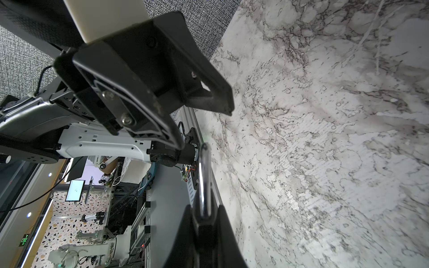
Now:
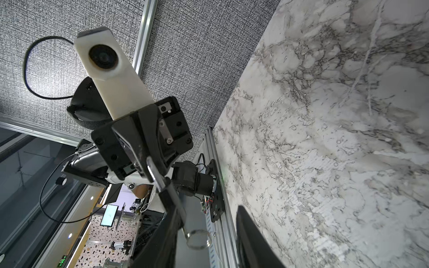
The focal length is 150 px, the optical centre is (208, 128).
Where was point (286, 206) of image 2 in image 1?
[276, 170]
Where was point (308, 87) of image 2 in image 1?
[306, 45]
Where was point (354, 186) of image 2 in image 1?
[351, 148]
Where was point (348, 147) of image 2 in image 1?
[348, 109]
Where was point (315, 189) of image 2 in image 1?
[309, 152]
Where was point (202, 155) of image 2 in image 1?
[181, 123]
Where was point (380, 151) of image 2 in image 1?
[383, 112]
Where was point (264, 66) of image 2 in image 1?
[253, 21]
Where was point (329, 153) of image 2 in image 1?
[327, 116]
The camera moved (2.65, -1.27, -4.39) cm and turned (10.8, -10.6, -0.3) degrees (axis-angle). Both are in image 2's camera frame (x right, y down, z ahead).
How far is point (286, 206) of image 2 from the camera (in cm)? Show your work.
Match in image 1: (276, 170)
Lens distortion: small, but non-square pixels can throw off triangulation
Estimated depth ≈ 25.7 cm
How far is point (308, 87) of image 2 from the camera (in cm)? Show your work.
Match in image 1: (306, 45)
Lens distortion: small, but non-square pixels can throw off triangulation
Estimated depth ≈ 29.1 cm
